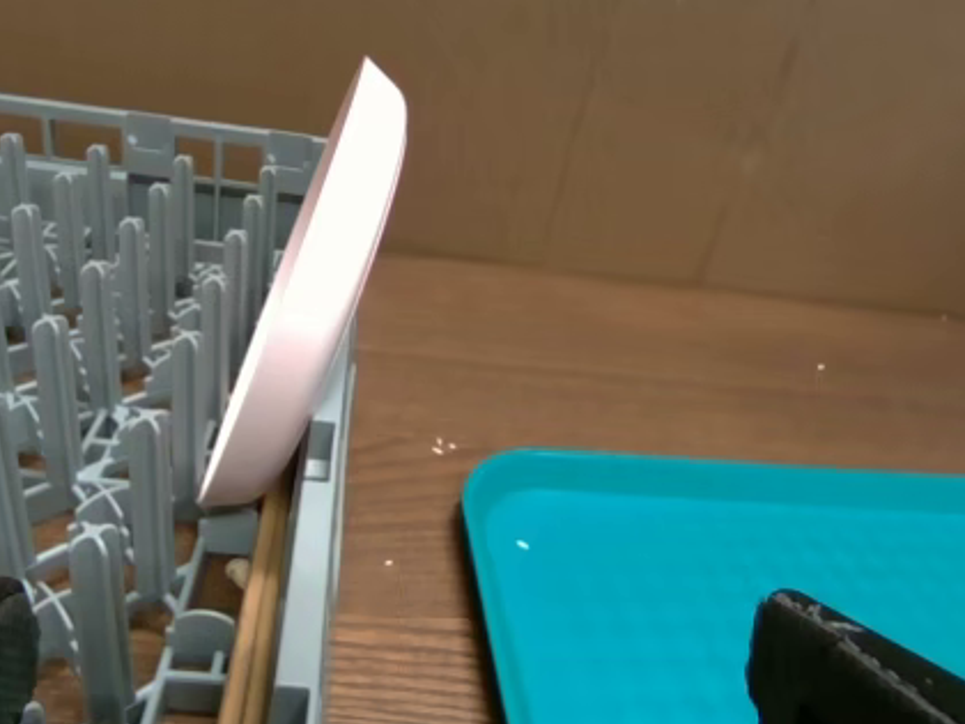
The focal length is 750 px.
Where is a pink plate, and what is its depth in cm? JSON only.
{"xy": [311, 304], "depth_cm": 22.7}
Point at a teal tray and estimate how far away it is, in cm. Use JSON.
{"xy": [632, 548], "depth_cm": 35.1}
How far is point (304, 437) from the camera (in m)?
0.249
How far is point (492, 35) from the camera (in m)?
0.533
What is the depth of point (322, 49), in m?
0.536
